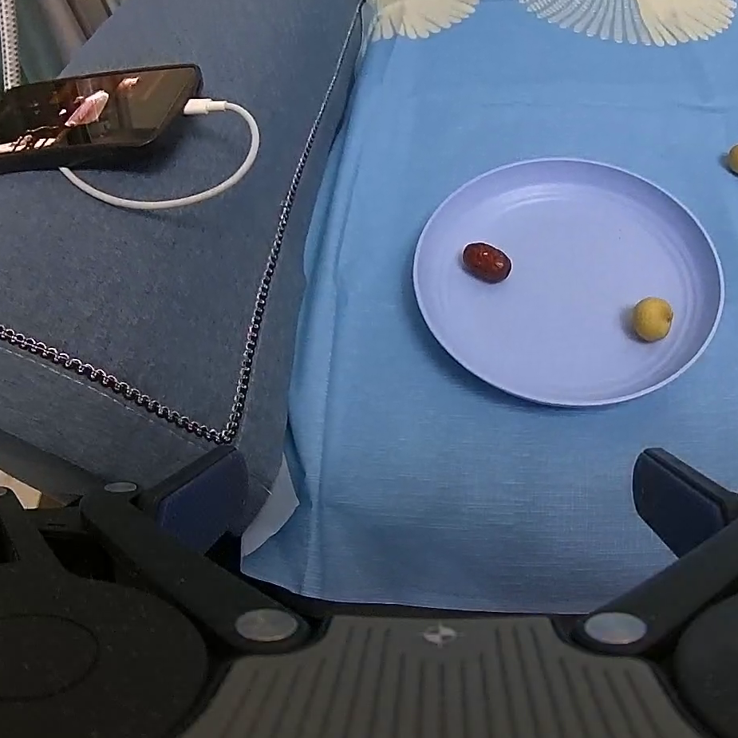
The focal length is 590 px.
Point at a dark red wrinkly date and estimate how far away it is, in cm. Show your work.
Position in the image: (486, 263)
Edge pixels: (463, 251), (509, 274)
Size in the image = √((509 - 463)² + (274 - 251)²) = 51 px
Actual size ≈ 3.4 cm
Depth = focal length × actual size / size in the image = 590 × 3.4 / 51 = 39.3 cm
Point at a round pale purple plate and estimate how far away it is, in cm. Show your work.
Position in the image: (592, 238)
Edge pixels: (414, 282), (723, 282)
Size in the image = 723 - 414 = 309 px
Actual size ≈ 20.0 cm
Depth = focal length × actual size / size in the image = 590 × 20.0 / 309 = 38.2 cm
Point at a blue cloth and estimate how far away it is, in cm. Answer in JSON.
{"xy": [442, 491], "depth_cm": 31.7}
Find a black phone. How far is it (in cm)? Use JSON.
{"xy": [87, 120], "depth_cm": 27.2}
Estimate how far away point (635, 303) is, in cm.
37.2
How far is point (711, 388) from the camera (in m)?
0.34
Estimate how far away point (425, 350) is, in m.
0.37
